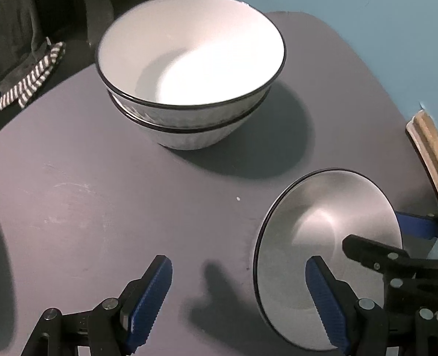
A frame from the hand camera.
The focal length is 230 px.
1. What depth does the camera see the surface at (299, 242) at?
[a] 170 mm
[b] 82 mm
[a]
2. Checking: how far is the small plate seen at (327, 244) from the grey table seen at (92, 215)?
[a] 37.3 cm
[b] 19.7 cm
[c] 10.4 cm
[b]
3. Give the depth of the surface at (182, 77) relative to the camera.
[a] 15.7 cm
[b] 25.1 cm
[a]
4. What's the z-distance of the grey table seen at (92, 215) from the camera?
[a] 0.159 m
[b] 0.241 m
[a]
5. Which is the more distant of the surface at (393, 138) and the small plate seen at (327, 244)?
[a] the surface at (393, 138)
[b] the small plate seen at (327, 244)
[a]
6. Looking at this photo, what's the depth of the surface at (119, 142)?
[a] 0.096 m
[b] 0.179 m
[b]
